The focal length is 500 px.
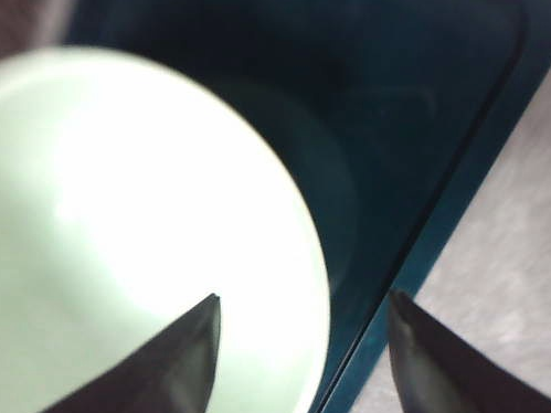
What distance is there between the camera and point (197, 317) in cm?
11.2

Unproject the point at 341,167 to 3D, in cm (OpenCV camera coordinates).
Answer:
(2.4, -1.4, 17.6)

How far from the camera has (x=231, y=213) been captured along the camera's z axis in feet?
0.592

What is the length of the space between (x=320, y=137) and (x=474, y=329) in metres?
0.090

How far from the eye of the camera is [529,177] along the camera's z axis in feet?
0.545

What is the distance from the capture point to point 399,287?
17.7 centimetres

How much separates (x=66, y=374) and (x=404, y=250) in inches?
5.14

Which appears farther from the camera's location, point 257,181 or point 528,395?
point 257,181

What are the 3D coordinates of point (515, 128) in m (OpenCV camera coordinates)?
(0.081, -0.026, 0.164)

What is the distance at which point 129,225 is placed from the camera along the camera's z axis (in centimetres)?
19.2

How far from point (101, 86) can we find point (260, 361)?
99 millimetres

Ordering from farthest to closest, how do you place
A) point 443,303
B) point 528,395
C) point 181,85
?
point 443,303 > point 181,85 > point 528,395

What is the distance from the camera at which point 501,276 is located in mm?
175

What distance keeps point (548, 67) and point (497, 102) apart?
0.019m

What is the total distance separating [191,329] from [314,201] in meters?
0.087

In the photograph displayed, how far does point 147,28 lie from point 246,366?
0.125 metres

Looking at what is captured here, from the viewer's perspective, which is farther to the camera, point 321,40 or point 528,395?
point 321,40

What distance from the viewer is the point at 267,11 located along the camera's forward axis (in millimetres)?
171

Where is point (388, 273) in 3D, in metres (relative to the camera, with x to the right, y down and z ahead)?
(0.041, 0.024, 0.180)

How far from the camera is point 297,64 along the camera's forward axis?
0.172m

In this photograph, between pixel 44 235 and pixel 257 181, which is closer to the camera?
pixel 257 181

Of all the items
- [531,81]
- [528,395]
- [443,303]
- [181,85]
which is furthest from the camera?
[443,303]

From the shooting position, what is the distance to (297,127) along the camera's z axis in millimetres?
177
